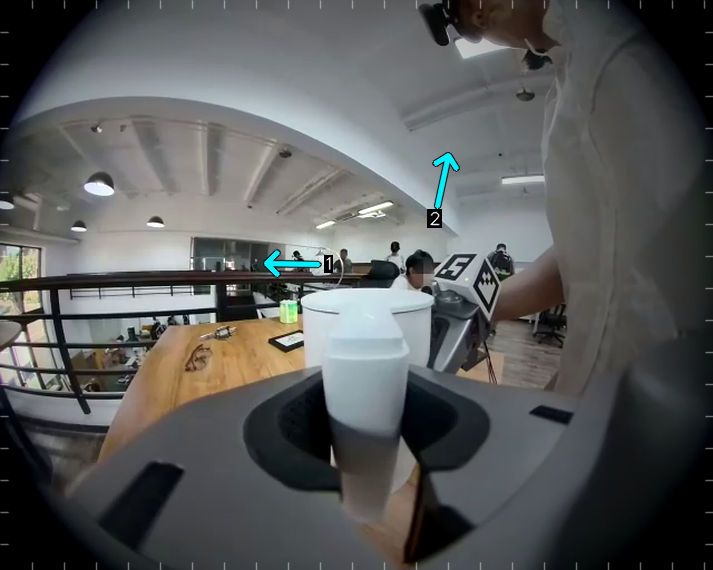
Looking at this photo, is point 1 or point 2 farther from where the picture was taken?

Point 1 is farther.

